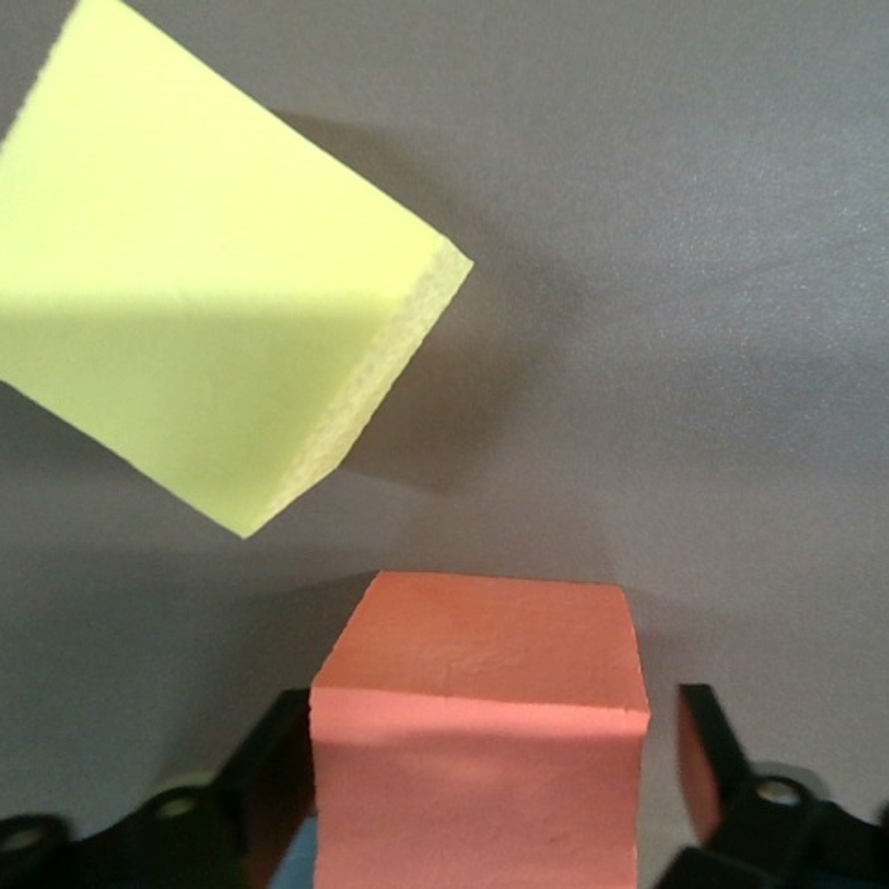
Q: What is the Euclidean distance from the gripper fingertips to the orange block seen at column 475, row 739? Roughly is fine.
A: approx. 43 mm
